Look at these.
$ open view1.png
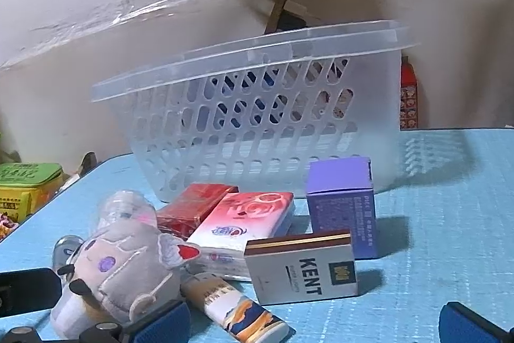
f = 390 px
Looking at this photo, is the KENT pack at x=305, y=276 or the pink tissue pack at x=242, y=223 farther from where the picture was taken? pink tissue pack
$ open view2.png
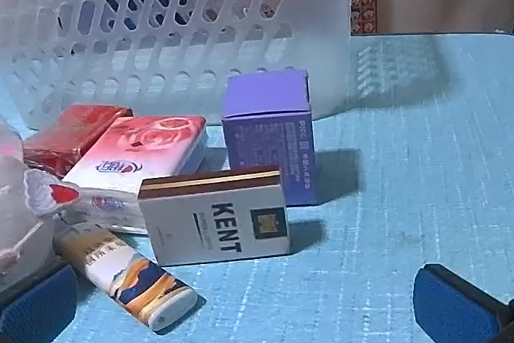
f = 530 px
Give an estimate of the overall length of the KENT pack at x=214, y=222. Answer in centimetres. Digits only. 5.5
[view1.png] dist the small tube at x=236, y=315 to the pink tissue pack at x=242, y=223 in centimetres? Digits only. 6.6
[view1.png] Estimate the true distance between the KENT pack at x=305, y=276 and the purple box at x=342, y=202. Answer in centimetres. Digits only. 4.5
